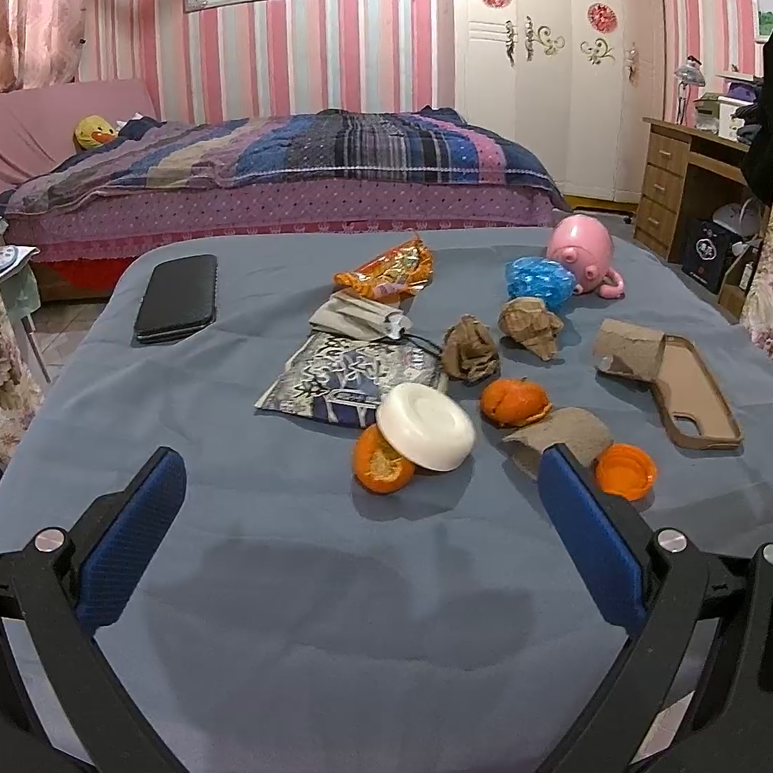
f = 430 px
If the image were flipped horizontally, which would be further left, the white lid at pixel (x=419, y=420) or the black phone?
the white lid

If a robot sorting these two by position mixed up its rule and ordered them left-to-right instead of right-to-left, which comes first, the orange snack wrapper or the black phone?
the black phone

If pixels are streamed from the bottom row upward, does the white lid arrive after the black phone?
no

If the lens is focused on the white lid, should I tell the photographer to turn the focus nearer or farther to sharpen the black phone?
farther

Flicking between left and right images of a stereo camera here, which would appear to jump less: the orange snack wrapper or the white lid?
the orange snack wrapper

